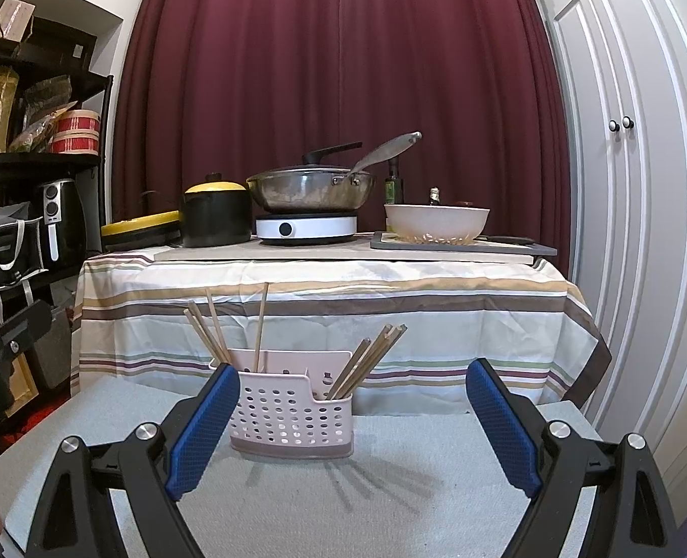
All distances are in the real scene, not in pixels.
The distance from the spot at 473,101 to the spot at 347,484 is 113.5 cm.
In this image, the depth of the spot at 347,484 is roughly 34.1 cm.
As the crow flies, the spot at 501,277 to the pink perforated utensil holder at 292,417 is 42.5 cm.
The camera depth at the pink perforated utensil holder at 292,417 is 37.7 cm.
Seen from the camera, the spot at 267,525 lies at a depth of 26.8 cm.
